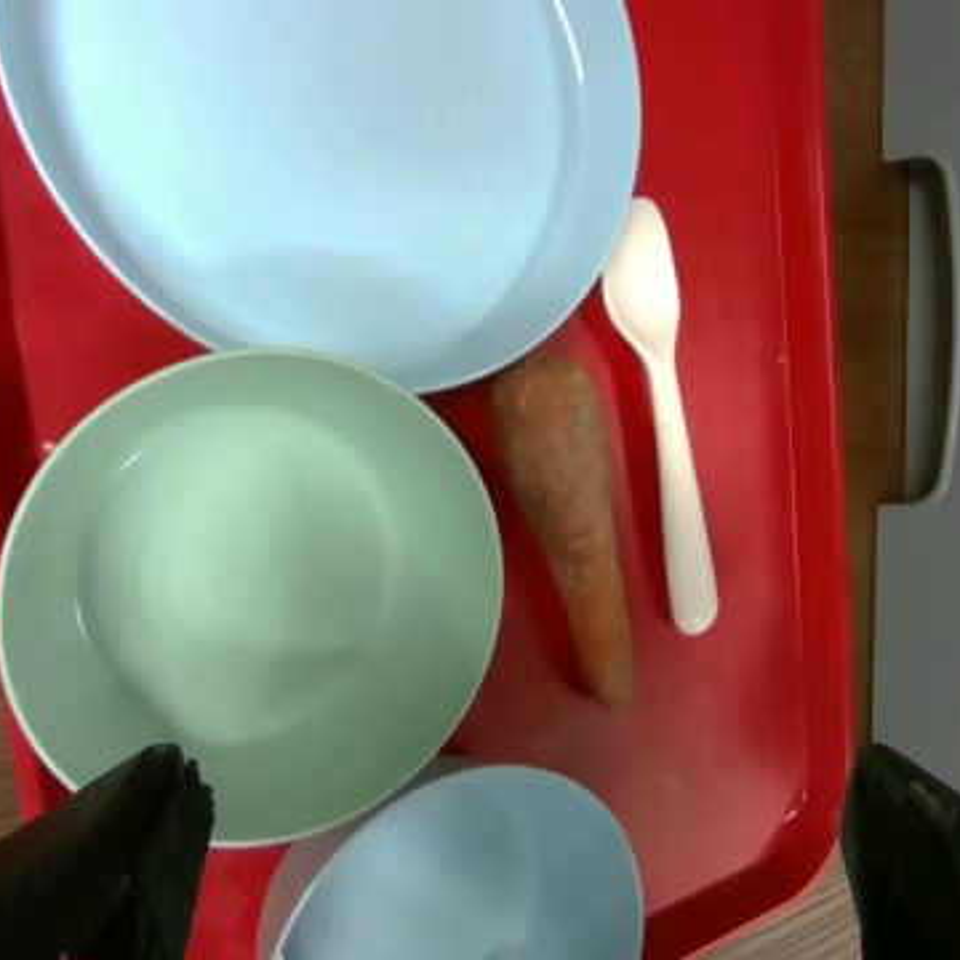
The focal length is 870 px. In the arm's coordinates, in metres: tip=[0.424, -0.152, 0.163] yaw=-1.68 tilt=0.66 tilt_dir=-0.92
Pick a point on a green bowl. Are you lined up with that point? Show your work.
Green bowl: at (249, 614)
Going straight down, the gripper lands at: (224, 589)
Gap right in the image ≈ 0.007 m
Gap up in the image ≈ -0.007 m
Image right, in the arm's axes = (cos(yaw), sin(yaw)) = (cos(-1.68), sin(-1.68)) = (-0.109, -0.994)
Image up, in the arm's axes = (-sin(yaw), cos(yaw)) = (0.994, -0.109)
Move = gap right * image right + gap up * image up = 0.007 * (-0.109, -0.994) + (-0.007) * (0.994, -0.109) = (-0.008, -0.006) m
Goal = tip + move = (0.424, -0.152) + (-0.008, -0.006) = (0.416, -0.158) m
Distance to move = sqrt((-0.008)^2 + (-0.006)^2) = 0.010 m
Lined up (within 0.02 m)? 0.010 < 0.02, so yes
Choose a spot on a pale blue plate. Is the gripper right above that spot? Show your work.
Pale blue plate: at (313, 161)
Going straight down, the gripper lands at: (224, 589)
Gap right in the image ≈ 0.023 m
Gap up in the image ≈ 0.123 m
Image right, in the arm's axes = (cos(yaw), sin(yaw)) = (cos(-1.68), sin(-1.68)) = (-0.109, -0.994)
Image up, in the arm's axes = (-sin(yaw), cos(yaw)) = (0.994, -0.109)
Move = gap right * image right + gap up * image up = 0.023 * (-0.109, -0.994) + 0.123 * (0.994, -0.109) = (0.120, -0.036) m
Goal = tip + move = (0.424, -0.152) + (0.120, -0.036) = (0.544, -0.188) m
Distance to move = sqrt(0.120^2 + (-0.036)^2) = 0.125 m
Lined up (within 0.02 m)? 0.125 >= 0.02, so no
